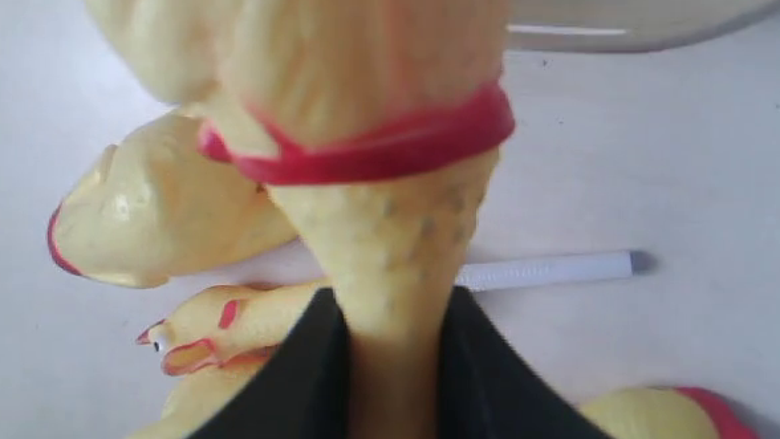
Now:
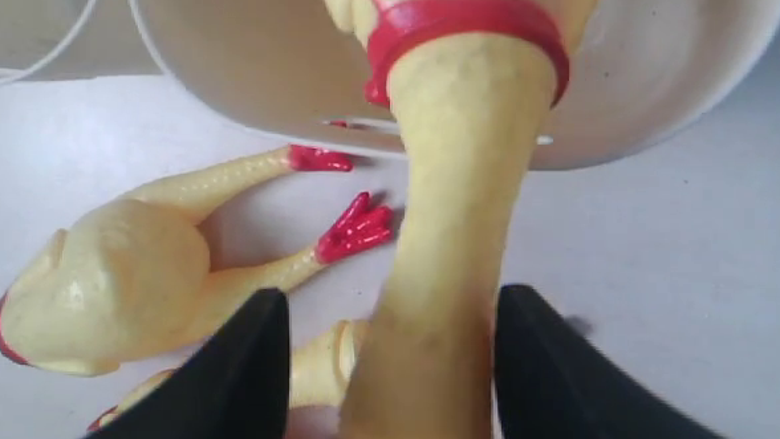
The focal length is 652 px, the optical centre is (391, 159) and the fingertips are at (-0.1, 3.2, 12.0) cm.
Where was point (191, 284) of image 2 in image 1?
[237, 202]
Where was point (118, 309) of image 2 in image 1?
[164, 224]
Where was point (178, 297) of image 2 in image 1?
[223, 215]
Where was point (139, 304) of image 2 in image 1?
[185, 219]
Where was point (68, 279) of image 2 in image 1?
[116, 191]
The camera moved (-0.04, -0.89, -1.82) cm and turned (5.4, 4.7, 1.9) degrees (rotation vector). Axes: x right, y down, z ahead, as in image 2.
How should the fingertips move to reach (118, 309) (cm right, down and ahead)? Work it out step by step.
Same point in image 1: (164, 224)
Lens distortion: small, but the shift is too small to rely on once the turn is undone
Estimated depth ≈ 30.1 cm
Right of the camera = (x - centre x) * depth / focal length = (118 - 391) * 30.1 / 652 = -12.6 cm
Down from the camera = (y - centre y) * depth / focal length = (309 - 159) * 30.1 / 652 = 6.9 cm
From the fingertips = (right, down, depth) - fingertips = (-12.6, 6.9, 30.1) - (-0.1, 3.2, 12.0) = (-12.5, 3.7, 18.1) cm
Would the fingertips close on that exact spot? no
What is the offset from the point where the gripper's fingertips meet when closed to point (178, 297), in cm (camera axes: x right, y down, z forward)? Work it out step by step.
Same point in image 1: (223, 215)
Lens distortion: small, but the shift is too small to rely on once the turn is undone
Estimated depth ≈ 32.1 cm
Right of the camera = (x - centre x) * depth / focal length = (178 - 391) * 32.1 / 652 = -10.5 cm
Down from the camera = (y - centre y) * depth / focal length = (297 - 159) * 32.1 / 652 = 6.8 cm
From the fingertips = (right, down, depth) - fingertips = (-10.5, 6.8, 32.1) - (-0.1, 3.2, 12.0) = (-10.4, 3.6, 20.1) cm
Would the fingertips close on that exact spot? no
